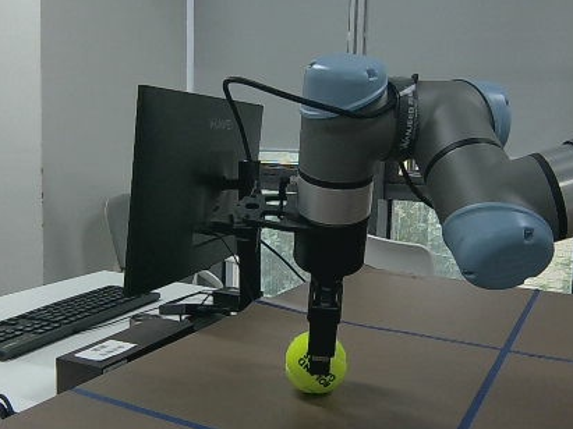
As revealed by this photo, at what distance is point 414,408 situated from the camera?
686mm

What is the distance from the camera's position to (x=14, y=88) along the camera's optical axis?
2.210m

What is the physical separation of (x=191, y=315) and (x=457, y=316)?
18.94 inches

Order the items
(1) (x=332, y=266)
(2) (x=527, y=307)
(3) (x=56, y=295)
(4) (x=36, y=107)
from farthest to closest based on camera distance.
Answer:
(4) (x=36, y=107), (3) (x=56, y=295), (2) (x=527, y=307), (1) (x=332, y=266)

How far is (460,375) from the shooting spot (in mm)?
784

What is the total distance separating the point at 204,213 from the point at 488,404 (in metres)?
0.625

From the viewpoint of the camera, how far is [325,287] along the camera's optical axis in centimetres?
63.9

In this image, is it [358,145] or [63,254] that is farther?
[63,254]

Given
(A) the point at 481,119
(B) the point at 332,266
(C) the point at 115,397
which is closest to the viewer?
(A) the point at 481,119

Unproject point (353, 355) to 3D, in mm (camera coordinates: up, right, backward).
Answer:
(-183, 87, -838)

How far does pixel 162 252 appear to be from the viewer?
1.033 m

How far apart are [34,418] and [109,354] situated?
0.275m

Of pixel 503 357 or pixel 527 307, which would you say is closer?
pixel 503 357

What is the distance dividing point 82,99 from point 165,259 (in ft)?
4.875

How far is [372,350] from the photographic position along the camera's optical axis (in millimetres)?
864

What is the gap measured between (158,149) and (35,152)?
139.6cm

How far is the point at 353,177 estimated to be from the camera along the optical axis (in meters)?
0.583

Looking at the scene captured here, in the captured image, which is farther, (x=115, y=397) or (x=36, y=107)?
(x=36, y=107)

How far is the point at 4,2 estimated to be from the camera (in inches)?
85.99

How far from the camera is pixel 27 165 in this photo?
2.226m

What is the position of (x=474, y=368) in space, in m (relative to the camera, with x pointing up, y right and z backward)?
(-0.193, 0.235, -0.806)

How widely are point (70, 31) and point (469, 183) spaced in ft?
6.766

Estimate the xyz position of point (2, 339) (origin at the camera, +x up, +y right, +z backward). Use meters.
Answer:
(-0.213, -0.485, -1.115)
